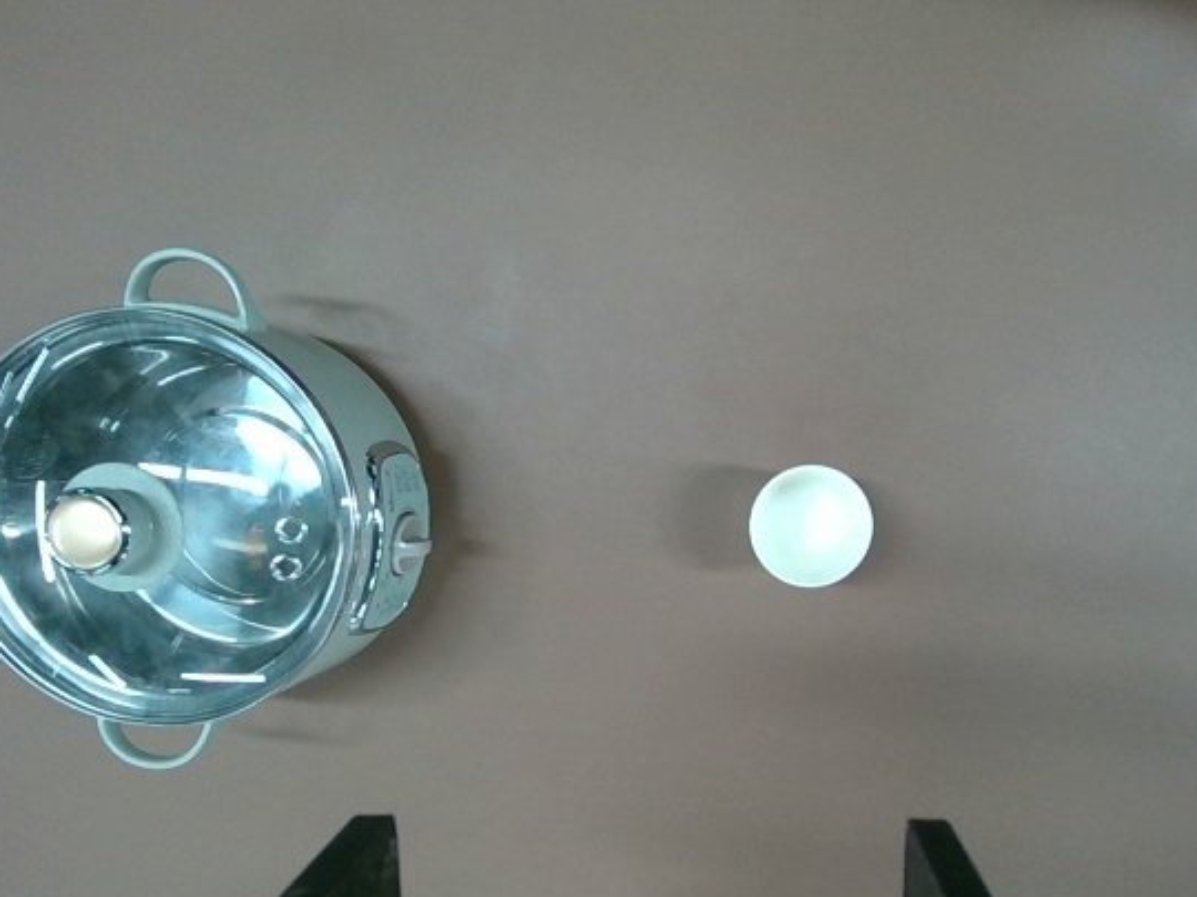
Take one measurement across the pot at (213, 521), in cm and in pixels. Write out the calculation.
Physical size ≈ 23.9 cm
Edges: (56, 324), (299, 681)
Size in the image = √((299 − 56)² + (681 − 324)²) = 432 px
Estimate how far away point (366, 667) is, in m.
0.636
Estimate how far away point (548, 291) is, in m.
0.603
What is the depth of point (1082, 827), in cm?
64.7
